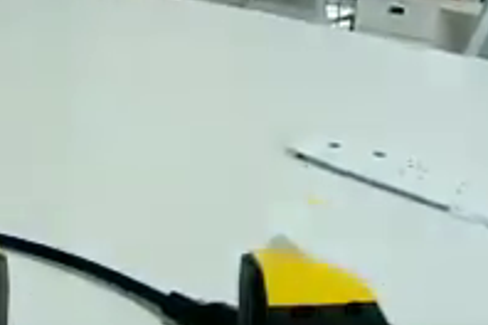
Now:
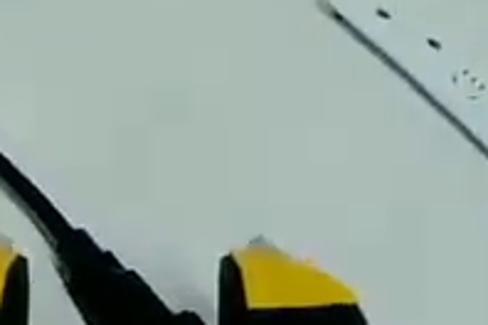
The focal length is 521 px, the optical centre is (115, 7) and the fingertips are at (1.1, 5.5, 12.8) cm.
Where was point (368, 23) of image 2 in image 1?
[324, 153]
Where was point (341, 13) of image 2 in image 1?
[302, 153]
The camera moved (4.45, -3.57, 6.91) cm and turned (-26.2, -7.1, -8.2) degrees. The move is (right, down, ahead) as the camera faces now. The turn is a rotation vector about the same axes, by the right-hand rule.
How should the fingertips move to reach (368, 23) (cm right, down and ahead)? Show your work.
In image 1: (324, 153)
Lens distortion: too large to triangulate
Depth ≈ 24.6 cm
Right of the camera ≈ 13.1 cm
Down from the camera ≈ 0.8 cm
Offset = (right, down, depth) - fingertips = (13.1, 0.8, 24.6) - (1.1, 5.5, 12.8) = (12.0, -4.7, 11.8) cm
If I closed now, would that point be between the fingertips? no
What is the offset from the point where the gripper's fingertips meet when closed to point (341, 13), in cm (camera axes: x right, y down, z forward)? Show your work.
In image 1: (302, 153)
Lens distortion: too large to triangulate
Depth ≈ 25.3 cm
Right of the camera ≈ 11.8 cm
Down from the camera ≈ 0.3 cm
Offset = (right, down, depth) - fingertips = (11.8, 0.3, 25.3) - (1.1, 5.5, 12.8) = (10.7, -5.2, 12.5) cm
If I closed now, would that point be between the fingertips? no
